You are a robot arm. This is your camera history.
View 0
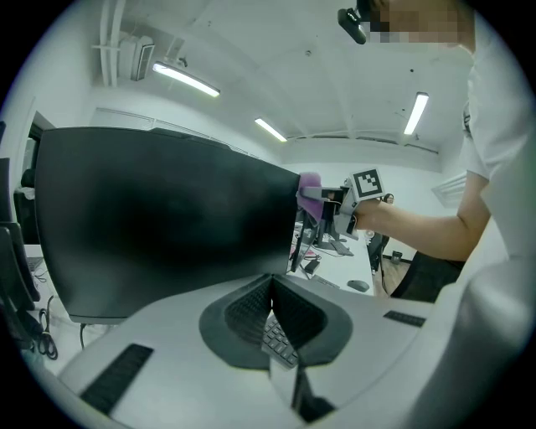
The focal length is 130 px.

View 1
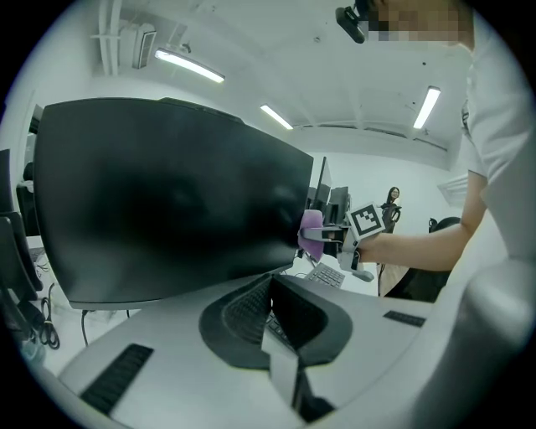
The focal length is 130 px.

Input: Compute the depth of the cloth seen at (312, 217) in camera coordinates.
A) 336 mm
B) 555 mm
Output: A
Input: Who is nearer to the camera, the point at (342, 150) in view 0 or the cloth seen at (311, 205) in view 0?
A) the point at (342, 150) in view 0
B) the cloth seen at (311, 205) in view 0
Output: B
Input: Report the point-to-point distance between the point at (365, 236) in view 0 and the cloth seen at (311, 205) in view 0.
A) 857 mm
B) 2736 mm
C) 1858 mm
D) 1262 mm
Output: C
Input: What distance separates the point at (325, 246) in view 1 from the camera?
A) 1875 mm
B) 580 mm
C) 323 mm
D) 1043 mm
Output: C
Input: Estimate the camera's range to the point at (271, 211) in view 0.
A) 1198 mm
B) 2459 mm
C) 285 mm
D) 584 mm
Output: C
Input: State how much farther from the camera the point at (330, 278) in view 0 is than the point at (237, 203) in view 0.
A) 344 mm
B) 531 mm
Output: A
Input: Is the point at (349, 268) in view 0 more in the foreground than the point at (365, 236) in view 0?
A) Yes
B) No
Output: A
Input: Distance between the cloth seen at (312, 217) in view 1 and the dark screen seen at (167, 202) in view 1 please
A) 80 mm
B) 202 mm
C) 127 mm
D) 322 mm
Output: D
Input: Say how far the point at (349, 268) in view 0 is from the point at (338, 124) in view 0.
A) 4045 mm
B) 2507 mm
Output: A
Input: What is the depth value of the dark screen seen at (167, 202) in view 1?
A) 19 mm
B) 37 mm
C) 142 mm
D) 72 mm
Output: C
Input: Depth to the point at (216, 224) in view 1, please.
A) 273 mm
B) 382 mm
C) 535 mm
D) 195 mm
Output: D
